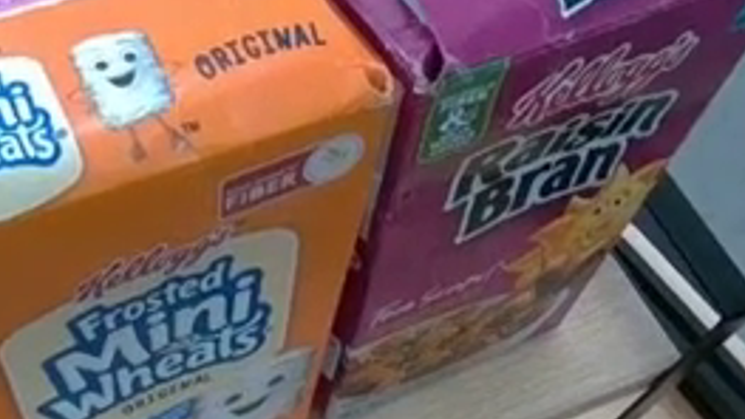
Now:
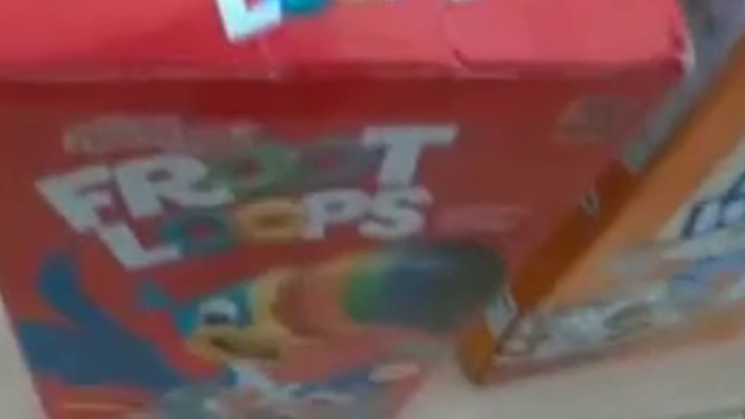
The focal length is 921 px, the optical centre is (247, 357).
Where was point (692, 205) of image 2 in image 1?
[35, 410]
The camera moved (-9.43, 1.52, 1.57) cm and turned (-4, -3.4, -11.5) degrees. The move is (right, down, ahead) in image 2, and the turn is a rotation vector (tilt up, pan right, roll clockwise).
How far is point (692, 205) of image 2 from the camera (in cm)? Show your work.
Same point in image 1: (35, 410)
Lens distortion: small
With the camera's turn undone = (35, 410) rotated by (4, 3.4, 11.5) degrees = (92, 308)
Parallax in x = 92 - 692 = -600 px
Pixels from centre = 92 - 247 = -155 px
Depth = (focal length * move right - pixels from centre * move ahead) / parallax = (921 * (-9.43) - (-155) * 1.57) / (-600) = (-8685.03 - (-243.35)) / (-600) = -8441.68 / (-600) = 14.1 cm
